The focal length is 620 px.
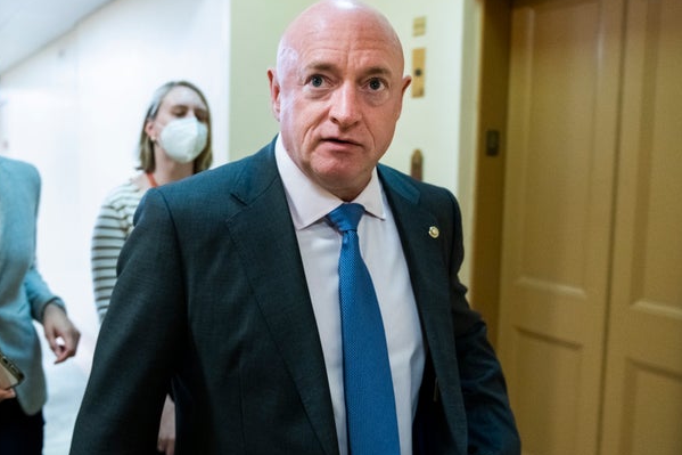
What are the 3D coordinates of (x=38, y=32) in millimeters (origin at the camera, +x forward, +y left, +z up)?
(5081, 2505, 1609)

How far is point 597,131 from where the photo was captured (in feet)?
6.80

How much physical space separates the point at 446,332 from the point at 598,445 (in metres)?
1.37

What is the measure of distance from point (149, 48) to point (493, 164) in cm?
218

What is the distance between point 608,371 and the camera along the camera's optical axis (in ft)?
6.78

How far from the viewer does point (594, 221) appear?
2080mm

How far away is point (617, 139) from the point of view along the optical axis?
6.62 ft

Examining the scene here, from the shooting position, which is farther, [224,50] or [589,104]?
[224,50]

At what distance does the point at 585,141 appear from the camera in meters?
2.10

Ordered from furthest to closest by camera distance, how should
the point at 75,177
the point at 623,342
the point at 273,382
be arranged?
the point at 75,177
the point at 623,342
the point at 273,382

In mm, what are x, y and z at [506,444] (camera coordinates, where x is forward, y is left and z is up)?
(1088, -292, -383)

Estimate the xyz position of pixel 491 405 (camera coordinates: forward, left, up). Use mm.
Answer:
(1140, -278, -329)

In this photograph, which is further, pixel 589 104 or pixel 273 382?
pixel 589 104

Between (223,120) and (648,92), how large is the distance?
1.59m

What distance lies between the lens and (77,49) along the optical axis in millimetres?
4788

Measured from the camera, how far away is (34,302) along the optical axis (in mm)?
1677

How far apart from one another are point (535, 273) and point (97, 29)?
3523 mm

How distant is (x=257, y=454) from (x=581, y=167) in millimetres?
1645

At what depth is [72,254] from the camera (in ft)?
16.4

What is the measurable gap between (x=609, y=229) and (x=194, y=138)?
4.52 ft

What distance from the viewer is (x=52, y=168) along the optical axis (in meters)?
5.77

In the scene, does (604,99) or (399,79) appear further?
(604,99)

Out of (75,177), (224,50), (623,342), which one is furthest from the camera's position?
(75,177)
